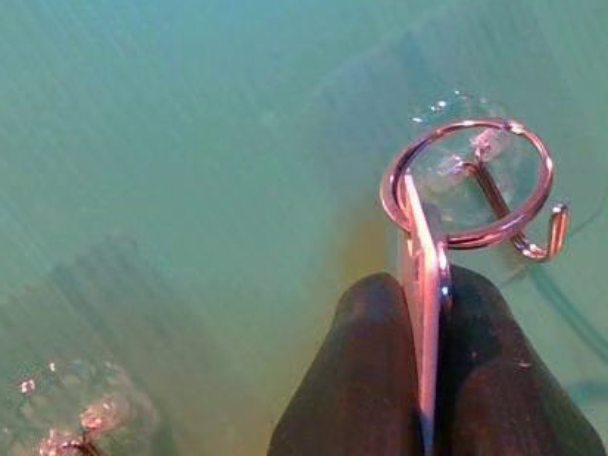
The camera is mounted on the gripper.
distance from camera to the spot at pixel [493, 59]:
119mm.
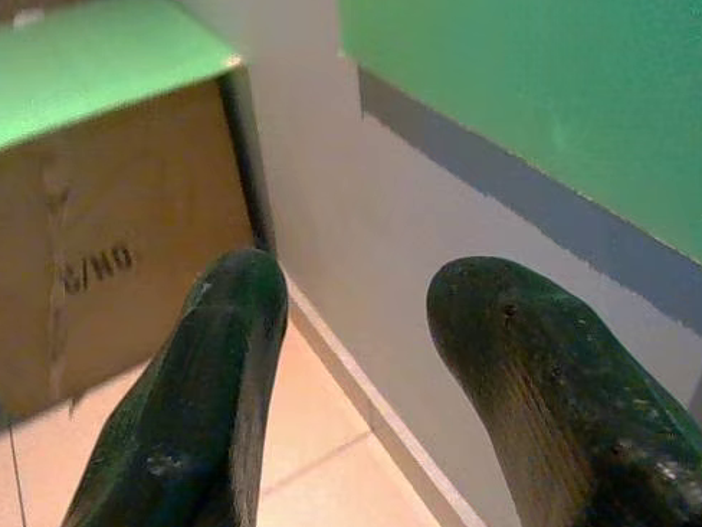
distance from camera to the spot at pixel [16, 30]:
940mm.
